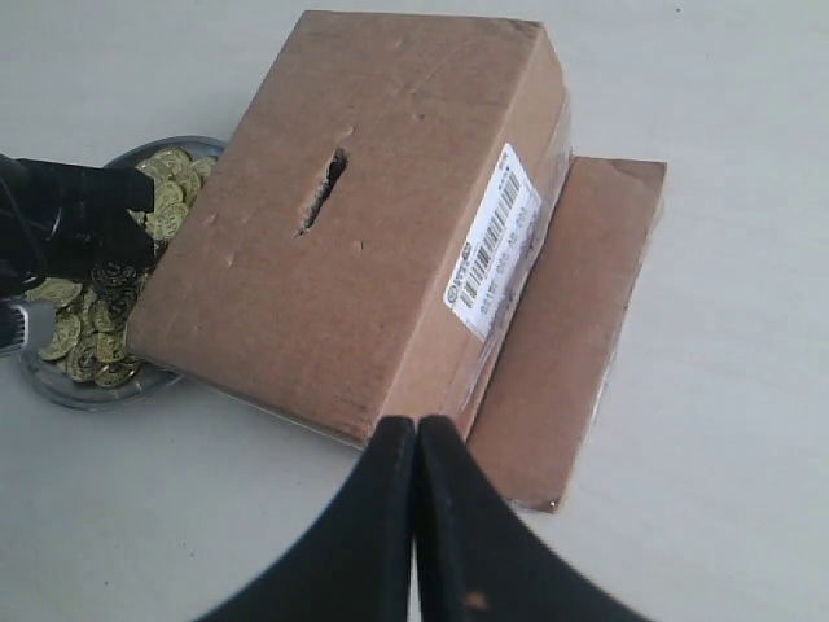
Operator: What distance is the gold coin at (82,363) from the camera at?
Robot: Approximately 41.4 centimeters
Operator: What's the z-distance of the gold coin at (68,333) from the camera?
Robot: Approximately 42.7 centimeters
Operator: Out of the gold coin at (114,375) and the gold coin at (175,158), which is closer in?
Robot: The gold coin at (114,375)
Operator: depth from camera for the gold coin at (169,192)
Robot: Approximately 45.1 centimeters
